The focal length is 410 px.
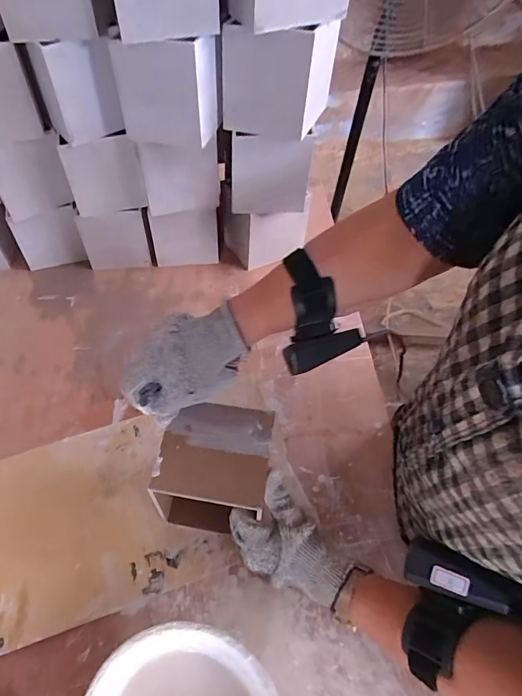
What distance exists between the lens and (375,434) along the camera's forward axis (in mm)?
544

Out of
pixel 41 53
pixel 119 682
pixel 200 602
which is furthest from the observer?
pixel 41 53

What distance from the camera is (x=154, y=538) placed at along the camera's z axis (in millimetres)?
431

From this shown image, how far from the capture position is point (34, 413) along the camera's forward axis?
1.740 feet

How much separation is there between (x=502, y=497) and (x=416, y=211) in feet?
0.71

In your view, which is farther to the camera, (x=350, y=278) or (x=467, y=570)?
(x=350, y=278)

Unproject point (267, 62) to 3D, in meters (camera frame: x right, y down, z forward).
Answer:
(-0.001, -0.317, 0.528)

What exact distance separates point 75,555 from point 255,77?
60.0cm

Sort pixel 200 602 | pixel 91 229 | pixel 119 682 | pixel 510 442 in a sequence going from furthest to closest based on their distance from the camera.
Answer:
1. pixel 91 229
2. pixel 200 602
3. pixel 119 682
4. pixel 510 442

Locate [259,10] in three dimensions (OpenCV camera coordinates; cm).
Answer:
(-1.0, -34.4, 49.1)

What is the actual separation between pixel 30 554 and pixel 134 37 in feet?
1.96

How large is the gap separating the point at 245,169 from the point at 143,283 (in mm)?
255

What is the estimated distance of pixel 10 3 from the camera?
1.631 ft

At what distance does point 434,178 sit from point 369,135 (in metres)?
2.45

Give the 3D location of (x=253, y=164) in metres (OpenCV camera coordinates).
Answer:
(-0.018, -0.245, 0.616)

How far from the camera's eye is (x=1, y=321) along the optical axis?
64.8 cm

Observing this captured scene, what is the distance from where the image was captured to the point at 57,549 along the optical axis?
1.335 ft

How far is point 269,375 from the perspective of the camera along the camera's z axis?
0.60m

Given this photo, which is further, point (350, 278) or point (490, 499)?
point (350, 278)

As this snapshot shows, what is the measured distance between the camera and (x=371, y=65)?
1.33 m

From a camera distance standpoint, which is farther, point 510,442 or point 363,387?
point 363,387

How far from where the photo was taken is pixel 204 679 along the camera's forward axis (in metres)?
0.34

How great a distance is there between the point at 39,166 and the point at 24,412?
381mm
